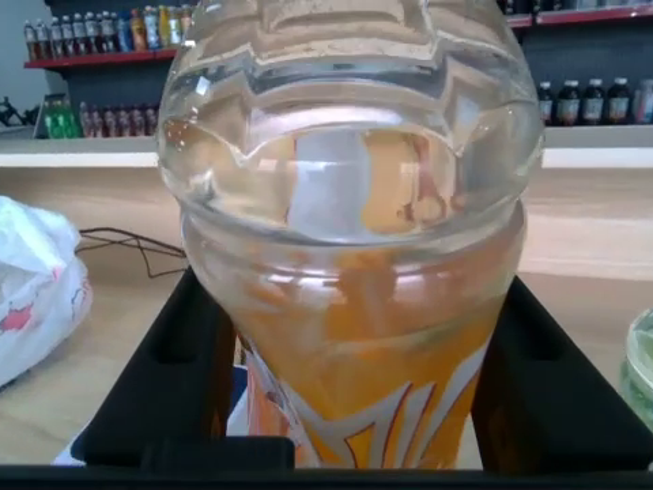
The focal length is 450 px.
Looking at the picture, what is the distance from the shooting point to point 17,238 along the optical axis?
0.501 metres

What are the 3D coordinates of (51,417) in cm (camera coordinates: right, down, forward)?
(-23.2, 14.5, 36.2)

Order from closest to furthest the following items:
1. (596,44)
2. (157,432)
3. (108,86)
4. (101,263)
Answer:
1. (157,432)
2. (101,263)
3. (596,44)
4. (108,86)

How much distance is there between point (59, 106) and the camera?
1.955 m

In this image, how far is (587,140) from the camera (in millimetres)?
435

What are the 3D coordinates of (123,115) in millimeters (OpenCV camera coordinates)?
(-880, -559, 1882)

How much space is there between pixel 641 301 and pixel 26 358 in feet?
2.023

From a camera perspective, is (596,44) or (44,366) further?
(596,44)

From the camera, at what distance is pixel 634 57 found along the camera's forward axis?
5.392 ft

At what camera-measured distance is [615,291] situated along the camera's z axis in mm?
500

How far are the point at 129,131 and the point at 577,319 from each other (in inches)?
75.87

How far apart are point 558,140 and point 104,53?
6.746ft

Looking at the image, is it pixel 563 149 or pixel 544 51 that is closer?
pixel 563 149

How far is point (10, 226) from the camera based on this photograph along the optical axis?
19.71 inches

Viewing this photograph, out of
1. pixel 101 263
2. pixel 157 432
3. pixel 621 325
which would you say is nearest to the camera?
pixel 157 432

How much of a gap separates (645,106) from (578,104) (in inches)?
8.30

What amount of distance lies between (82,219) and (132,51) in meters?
1.543

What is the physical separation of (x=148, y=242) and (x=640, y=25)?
1828 mm

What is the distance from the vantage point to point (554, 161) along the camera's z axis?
1.374 feet

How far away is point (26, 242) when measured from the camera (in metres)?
0.500

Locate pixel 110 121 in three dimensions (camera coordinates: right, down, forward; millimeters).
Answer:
(-948, -538, 1910)

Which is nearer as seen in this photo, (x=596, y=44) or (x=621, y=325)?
(x=621, y=325)

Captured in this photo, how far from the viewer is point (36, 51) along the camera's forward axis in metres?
1.952
